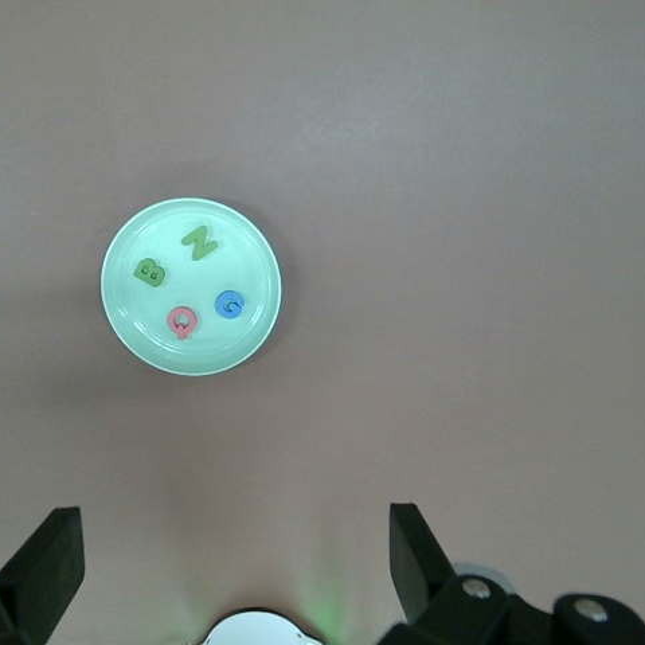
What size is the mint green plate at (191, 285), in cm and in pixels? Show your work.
True span ≈ 19.6 cm
Opposite edges: (127, 223), (254, 350)
Span in pixels = sqrt((254 - 127)^2 + (350 - 223)^2) = 180 px
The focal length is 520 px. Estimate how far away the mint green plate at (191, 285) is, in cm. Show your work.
Distance from the camera = focal length * true span / span in pixels = 520 * 19.6 / 180 = 56.6 cm
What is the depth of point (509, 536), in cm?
66.8
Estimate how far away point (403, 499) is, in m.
0.657
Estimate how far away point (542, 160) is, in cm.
55.7
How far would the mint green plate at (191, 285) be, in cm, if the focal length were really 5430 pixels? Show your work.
Distance from the camera = focal length * true span / span in pixels = 5430 * 19.6 / 180 = 591.3 cm
